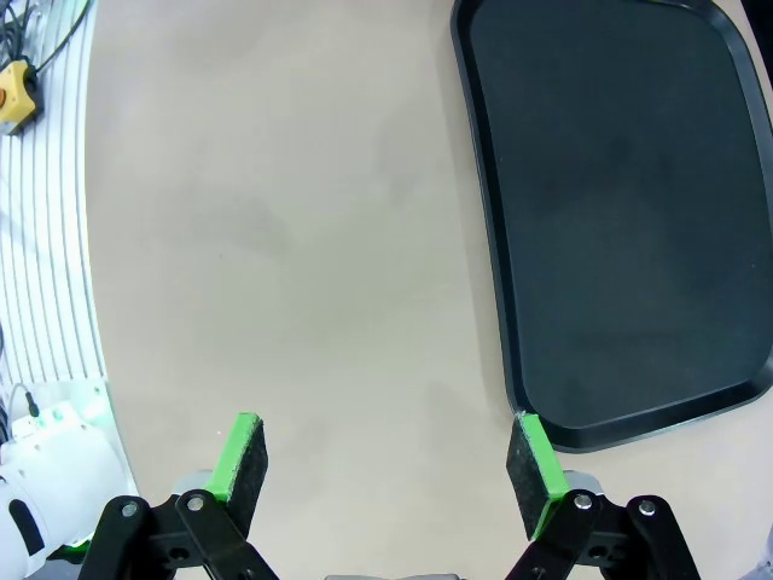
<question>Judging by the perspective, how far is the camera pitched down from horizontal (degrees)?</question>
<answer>85 deg</answer>
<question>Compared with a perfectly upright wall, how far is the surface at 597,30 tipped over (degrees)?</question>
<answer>90 deg</answer>
